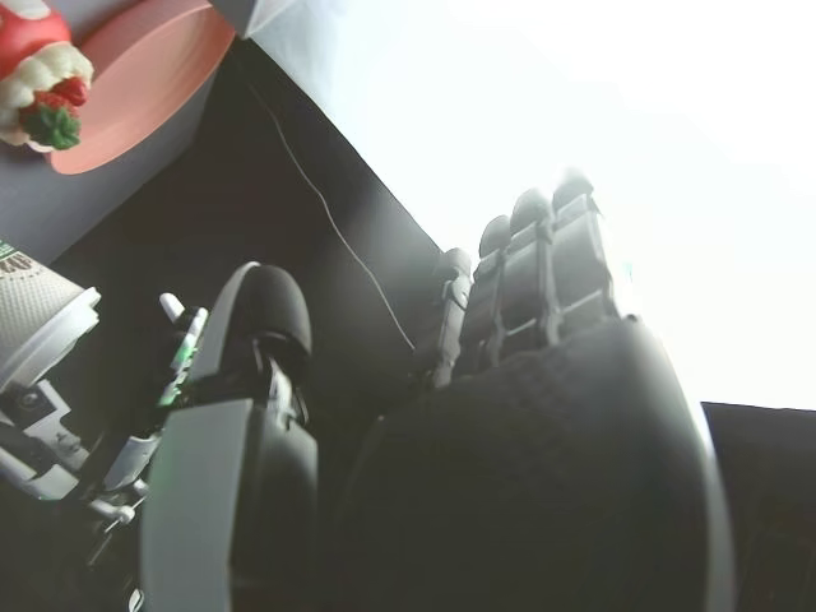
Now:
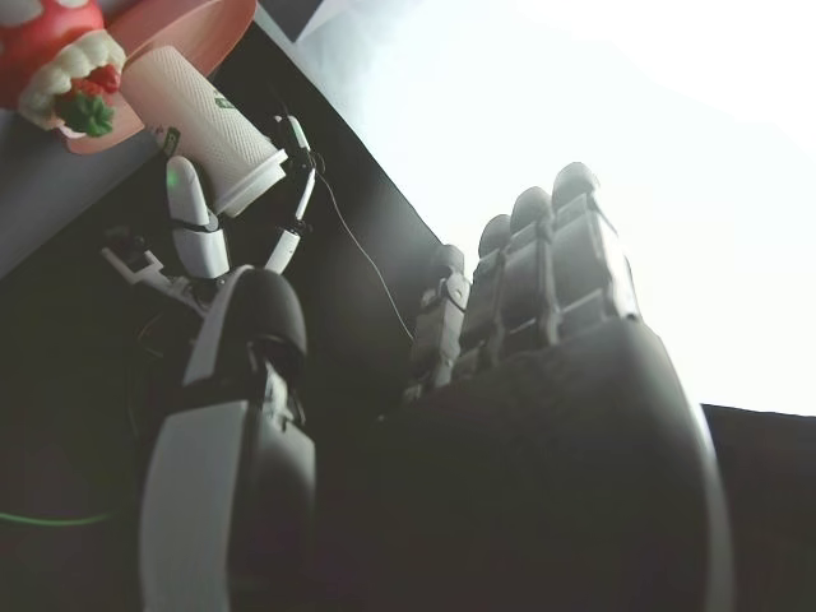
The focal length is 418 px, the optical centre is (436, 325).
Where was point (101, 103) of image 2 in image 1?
[65, 115]
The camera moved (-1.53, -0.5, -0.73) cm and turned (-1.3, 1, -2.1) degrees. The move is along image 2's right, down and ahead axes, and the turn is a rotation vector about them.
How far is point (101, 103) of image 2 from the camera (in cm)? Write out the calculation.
In image 1: (65, 115)
Lens distortion: small
With the camera's turn undone = (65, 115) rotated by (1.3, -1, 2.1) degrees = (55, 85)
Disparity in x = 55 - 101 = -46 px
Pixels from centre = 55 - 436 = -381 px
Depth = (focal length * move right - pixels from centre * move ahead) / disparity = (418 * (-1.53) - (-381) * (-0.73)) / (-46) = (-639.54 - 278.13) / (-46) = -917.67 / (-46) = 19.9 cm
